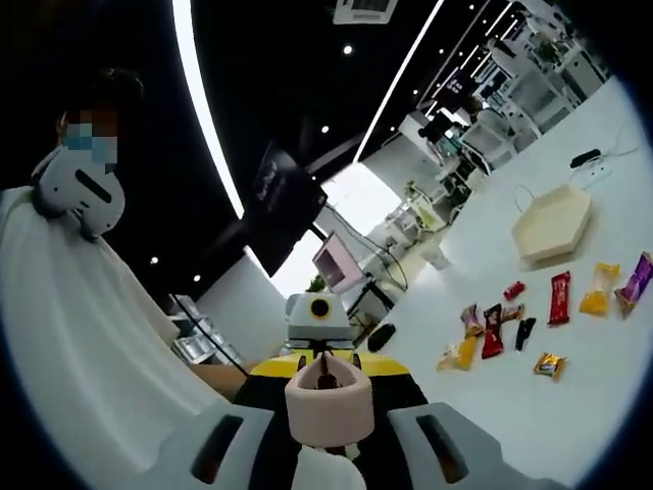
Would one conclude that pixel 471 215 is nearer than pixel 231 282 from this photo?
Yes

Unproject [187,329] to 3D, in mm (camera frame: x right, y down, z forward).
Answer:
(-1867, 987, 2260)

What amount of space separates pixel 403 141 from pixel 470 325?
6.527m

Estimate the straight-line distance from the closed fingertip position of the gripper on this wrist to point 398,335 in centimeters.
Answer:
45.4

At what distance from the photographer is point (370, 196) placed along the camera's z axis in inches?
211.81

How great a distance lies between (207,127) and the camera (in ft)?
4.592

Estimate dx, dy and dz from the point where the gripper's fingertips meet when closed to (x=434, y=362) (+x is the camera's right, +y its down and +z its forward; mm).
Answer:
(175, 140, 192)

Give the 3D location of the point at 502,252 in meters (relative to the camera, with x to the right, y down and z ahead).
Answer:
(0.392, -0.003, 0.377)

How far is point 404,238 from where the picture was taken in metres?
4.578

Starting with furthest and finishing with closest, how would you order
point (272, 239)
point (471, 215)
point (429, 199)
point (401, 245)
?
1. point (401, 245)
2. point (429, 199)
3. point (272, 239)
4. point (471, 215)

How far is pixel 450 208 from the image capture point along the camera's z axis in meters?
3.470

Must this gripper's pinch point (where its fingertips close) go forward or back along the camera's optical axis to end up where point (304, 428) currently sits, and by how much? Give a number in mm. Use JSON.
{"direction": "back", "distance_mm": 83}

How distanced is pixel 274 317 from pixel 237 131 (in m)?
3.510

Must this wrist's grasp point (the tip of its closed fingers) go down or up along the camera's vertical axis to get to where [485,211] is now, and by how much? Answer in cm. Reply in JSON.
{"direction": "up", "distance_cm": 20.8}

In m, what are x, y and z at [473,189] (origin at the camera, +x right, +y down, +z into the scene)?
(0.695, -0.311, 0.844)

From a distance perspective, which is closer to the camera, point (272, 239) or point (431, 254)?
point (431, 254)

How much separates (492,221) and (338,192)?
5.030 metres

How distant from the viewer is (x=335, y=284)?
3.465 feet

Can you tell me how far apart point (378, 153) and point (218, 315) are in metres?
5.731

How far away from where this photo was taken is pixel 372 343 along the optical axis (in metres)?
0.551

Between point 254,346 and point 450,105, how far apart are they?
525.8 cm

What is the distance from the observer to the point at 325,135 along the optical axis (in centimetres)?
384.7

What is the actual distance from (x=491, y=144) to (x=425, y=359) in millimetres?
2071

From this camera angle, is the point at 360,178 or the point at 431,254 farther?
the point at 360,178

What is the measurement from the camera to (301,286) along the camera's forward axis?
4539 millimetres

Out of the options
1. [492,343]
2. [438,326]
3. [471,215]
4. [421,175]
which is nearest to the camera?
[492,343]

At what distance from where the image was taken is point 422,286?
644 millimetres
